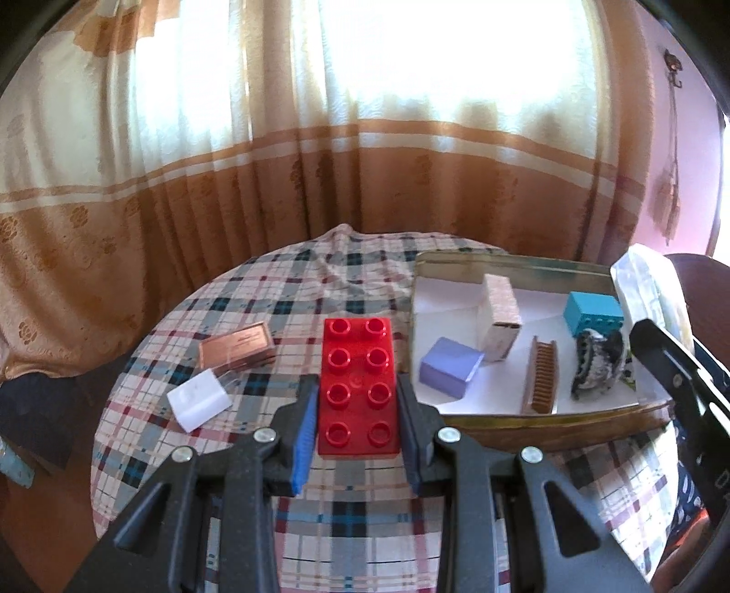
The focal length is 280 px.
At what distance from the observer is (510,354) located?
0.216 m

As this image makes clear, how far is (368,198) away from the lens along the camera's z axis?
0.587 metres

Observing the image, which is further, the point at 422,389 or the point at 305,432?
the point at 422,389

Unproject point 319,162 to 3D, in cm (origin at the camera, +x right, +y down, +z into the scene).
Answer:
(-9.1, -36.2, 60.3)

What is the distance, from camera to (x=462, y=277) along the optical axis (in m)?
0.286

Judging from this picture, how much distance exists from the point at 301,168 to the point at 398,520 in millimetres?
696

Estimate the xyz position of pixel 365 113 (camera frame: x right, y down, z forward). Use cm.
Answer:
(1.7, -40.6, 46.7)

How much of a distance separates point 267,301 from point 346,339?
214 millimetres

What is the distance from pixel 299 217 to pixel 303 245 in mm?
325

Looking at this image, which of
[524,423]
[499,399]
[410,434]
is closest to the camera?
[410,434]

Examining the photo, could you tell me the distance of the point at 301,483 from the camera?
6.9 cm

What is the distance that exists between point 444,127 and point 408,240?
0.853 ft

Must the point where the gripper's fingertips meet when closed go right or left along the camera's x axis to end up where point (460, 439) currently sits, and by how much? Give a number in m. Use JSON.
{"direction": "right", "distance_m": 0.031}

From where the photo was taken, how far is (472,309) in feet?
0.871

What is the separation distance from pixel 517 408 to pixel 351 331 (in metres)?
0.145

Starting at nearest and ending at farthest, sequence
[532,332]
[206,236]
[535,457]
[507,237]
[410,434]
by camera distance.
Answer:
[535,457] → [410,434] → [532,332] → [507,237] → [206,236]

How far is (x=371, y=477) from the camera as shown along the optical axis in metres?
0.156

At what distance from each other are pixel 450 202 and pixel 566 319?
1.239 feet

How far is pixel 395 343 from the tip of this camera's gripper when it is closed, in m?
0.125

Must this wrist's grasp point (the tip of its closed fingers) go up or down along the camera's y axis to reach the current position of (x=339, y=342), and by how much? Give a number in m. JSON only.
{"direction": "up", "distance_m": 0.022}

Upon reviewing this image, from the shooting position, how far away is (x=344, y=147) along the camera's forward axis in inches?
21.48

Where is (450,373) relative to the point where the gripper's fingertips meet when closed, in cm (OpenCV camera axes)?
(6.5, 0.8, 5.3)

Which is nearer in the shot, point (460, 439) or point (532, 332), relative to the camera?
point (460, 439)

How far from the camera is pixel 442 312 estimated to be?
266 mm

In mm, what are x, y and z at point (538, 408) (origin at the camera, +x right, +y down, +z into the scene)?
(125, 66, 156)

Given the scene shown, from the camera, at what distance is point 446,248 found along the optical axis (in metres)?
0.383

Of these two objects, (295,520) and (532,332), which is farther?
(532,332)
